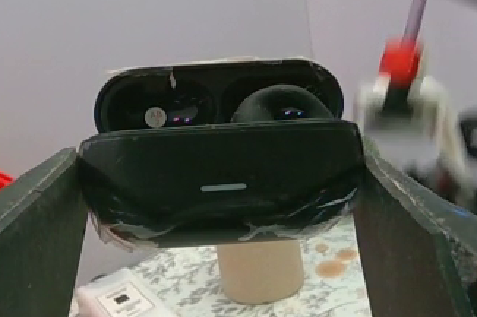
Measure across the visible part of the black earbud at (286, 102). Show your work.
Real span ≈ 2.1 cm
Endpoints: (241, 104), (321, 101)
Apparent span = √((321 − 241)² + (104 − 101)²) = 80 px
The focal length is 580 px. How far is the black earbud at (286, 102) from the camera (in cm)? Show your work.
Depth = focal length × real span / apparent span = 580 × 2.1 / 80 = 15.2 cm
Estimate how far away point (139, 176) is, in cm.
12.6
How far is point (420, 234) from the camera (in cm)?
9.7
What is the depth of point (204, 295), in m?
0.731
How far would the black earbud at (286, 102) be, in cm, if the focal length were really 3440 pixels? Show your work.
Depth = focal length × real span / apparent span = 3440 × 2.1 / 80 = 90.3 cm
